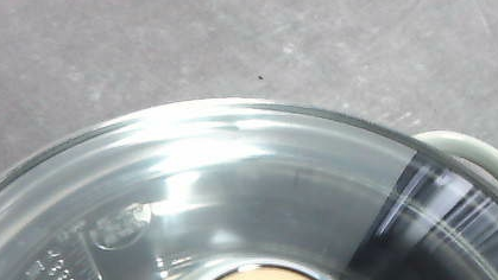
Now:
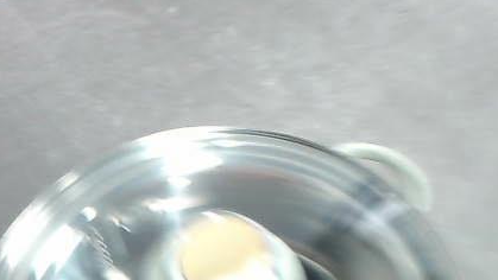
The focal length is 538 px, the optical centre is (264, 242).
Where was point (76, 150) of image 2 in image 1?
[41, 129]
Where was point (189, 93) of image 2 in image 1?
[187, 60]
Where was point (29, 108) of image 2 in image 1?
out of view
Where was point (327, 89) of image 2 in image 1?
[358, 59]
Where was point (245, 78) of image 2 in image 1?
[256, 44]
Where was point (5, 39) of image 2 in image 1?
out of view
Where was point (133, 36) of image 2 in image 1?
out of view
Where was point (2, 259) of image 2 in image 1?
out of view
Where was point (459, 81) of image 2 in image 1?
out of view
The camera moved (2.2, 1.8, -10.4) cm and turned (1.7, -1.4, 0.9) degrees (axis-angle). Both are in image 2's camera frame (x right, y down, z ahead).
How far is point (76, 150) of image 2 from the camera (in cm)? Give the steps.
Match in image 1: (41, 129)
Lens distortion: small
Without the rotation = (41, 129) rotated by (-1.7, 1.4, -0.9) degrees = (56, 150)
Shift in x = 56 − 76 = -20 px
Pixels from centre = 56 − 264 = -208 px
Depth = (focal length × move right − pixels from centre × move ahead) ÷ shift = (538 × 2.2 − (-208) × (-10.4)) ÷ (-20) = (1183.6 − 2163.2) ÷ (-20) = -979.6 ÷ (-20) = 49.0 cm
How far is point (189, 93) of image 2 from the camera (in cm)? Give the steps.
Match in image 1: (187, 60)
Lens distortion: small
Without the rotation = (187, 60) rotated by (-1.7, 1.4, -0.9) degrees = (198, 79)
Shift in y = 79 − 93 = -14 px
Pixels from centre = 79 − 242 = -163 px
Depth = (focal length × move down − pixels from centre × move ahead) ÷ shift = (538 × 1.8 − (-163) × (-10.4)) ÷ (-14) = (968.4 − 1695.2) ÷ (-14) = -726.8 ÷ (-14) = 51.9 cm
